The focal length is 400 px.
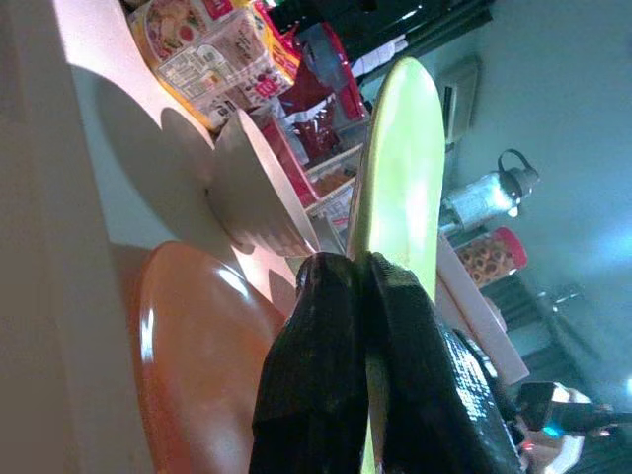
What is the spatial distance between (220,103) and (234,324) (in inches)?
11.72

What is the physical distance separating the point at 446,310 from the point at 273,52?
1.596 ft

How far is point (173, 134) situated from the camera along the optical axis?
0.35 m

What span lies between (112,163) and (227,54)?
22.4 cm

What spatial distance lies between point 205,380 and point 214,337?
0.03 m

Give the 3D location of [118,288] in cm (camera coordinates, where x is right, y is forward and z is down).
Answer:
(-9.3, 18.2, 2.2)

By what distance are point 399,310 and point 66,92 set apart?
0.25 metres

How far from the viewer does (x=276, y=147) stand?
18.42 inches

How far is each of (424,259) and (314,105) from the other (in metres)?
0.39

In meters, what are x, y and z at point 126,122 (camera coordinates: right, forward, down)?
(-0.133, 0.270, -0.082)

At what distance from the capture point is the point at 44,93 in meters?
0.23

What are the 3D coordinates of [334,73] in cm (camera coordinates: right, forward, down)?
(2.4, 59.2, -25.3)

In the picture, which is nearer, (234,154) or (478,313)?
(234,154)

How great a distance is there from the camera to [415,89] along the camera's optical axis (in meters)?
0.16

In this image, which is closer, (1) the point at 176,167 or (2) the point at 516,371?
(1) the point at 176,167

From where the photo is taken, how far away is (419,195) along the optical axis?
0.607ft

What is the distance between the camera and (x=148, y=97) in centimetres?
33.6

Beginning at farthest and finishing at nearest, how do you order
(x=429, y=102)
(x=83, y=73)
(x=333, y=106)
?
(x=333, y=106), (x=83, y=73), (x=429, y=102)

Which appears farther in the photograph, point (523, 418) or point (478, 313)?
point (478, 313)

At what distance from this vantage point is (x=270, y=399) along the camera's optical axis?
0.06 metres

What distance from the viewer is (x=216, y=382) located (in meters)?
0.19

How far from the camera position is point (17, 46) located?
25.2cm

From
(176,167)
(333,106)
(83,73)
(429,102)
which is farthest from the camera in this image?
(333,106)
